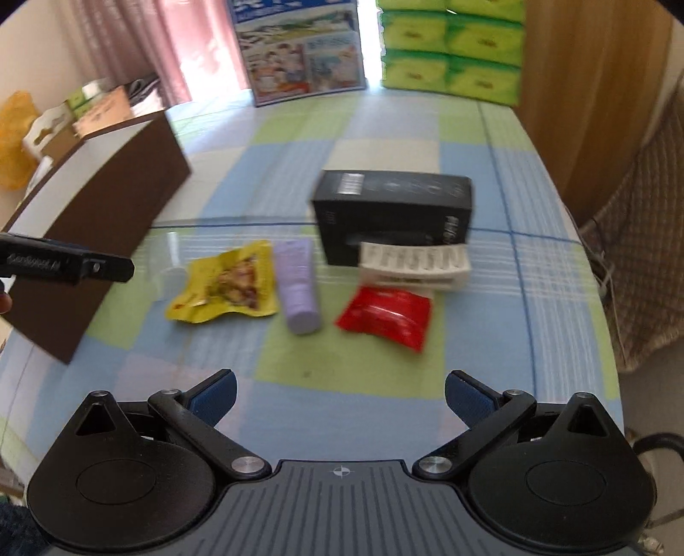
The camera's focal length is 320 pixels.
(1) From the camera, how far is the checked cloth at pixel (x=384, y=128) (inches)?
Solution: 16.8in from the camera.
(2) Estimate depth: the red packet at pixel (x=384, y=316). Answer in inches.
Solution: I'd say 9.1in.
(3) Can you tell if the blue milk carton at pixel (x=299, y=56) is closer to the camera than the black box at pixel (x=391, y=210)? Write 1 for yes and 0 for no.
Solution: 0
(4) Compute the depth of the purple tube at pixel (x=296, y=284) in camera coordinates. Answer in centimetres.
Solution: About 26.0cm from the camera.
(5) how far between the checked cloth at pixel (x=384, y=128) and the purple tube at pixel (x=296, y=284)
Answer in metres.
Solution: Close to 0.309m.
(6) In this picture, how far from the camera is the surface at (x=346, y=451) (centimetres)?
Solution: Maybe 20.4cm.
